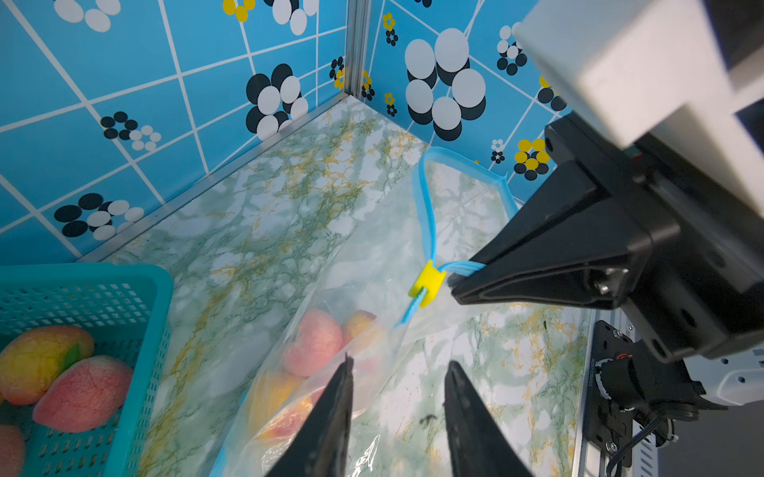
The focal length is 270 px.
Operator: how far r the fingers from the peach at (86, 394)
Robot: 36.6 centimetres
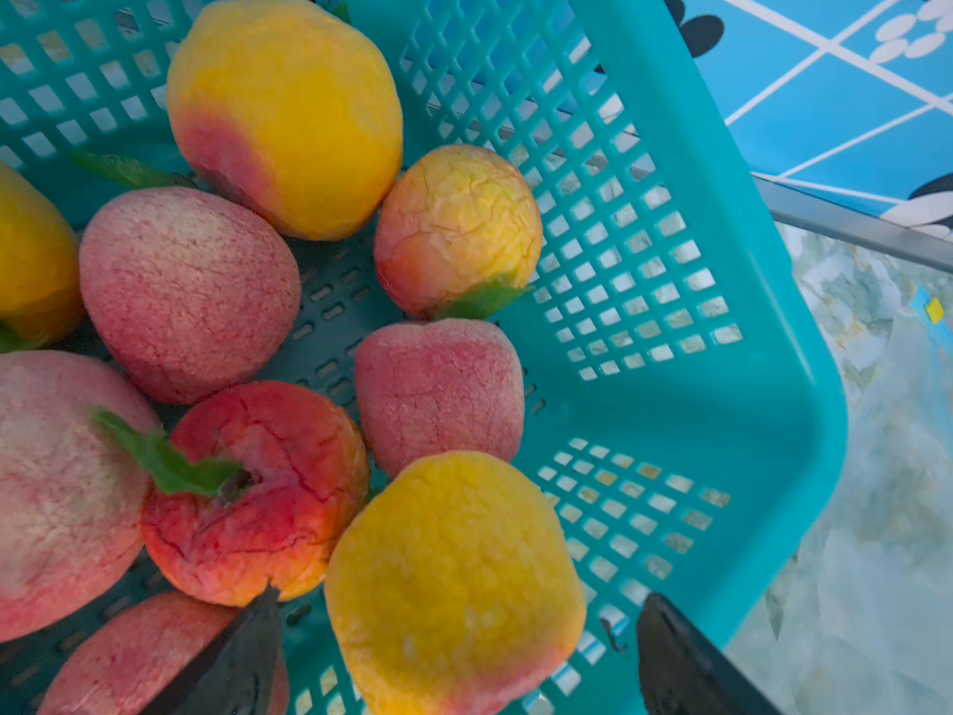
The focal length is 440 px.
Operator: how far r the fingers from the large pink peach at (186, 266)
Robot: 11.3 centimetres
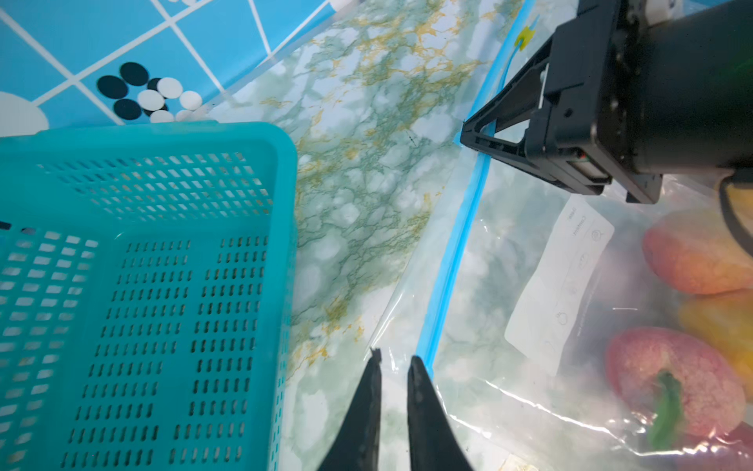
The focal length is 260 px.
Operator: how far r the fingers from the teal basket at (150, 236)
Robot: 32.1 centimetres
